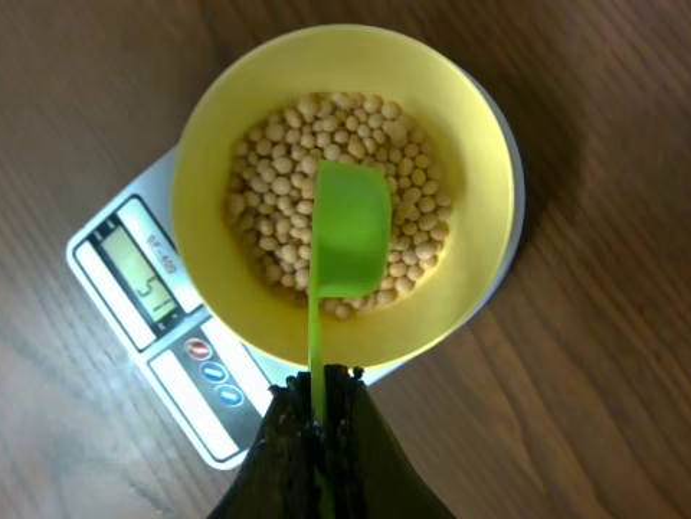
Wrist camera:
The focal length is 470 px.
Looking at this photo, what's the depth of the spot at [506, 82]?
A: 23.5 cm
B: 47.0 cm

A

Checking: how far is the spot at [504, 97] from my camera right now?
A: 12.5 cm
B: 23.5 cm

B

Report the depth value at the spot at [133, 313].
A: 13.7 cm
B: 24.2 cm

B

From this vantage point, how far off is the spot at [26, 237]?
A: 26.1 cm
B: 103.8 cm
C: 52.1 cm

A

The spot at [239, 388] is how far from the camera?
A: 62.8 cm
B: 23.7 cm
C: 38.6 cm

B

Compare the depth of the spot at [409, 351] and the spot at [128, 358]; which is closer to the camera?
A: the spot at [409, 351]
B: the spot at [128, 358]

A

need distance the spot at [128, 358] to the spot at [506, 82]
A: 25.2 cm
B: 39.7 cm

A

